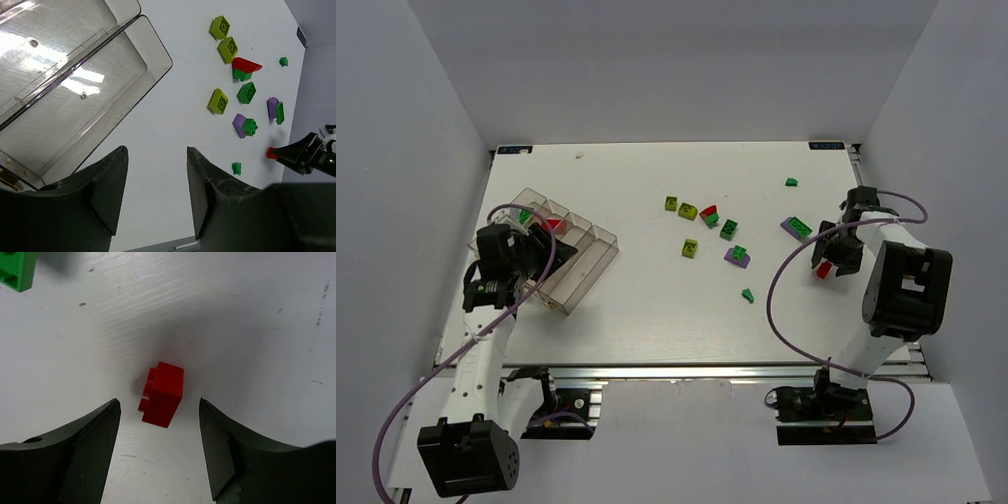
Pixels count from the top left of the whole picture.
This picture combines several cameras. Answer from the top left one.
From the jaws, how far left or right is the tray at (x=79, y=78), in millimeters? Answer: left 107mm
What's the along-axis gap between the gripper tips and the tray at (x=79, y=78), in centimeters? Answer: 13.8cm
